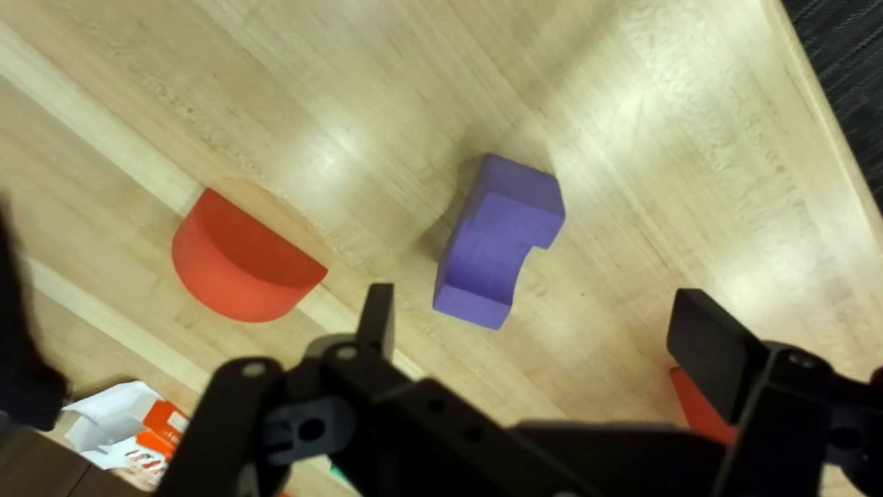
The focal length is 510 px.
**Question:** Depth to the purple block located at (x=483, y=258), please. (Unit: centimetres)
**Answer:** ~24.3 centimetres

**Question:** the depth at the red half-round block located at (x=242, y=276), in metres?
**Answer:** ~0.254 metres

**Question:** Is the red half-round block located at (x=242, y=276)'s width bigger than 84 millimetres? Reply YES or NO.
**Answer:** NO

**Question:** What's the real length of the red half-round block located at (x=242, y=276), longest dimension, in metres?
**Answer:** ~0.074 metres

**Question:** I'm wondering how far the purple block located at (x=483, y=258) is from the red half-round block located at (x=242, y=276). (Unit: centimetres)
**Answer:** ~12.1 centimetres

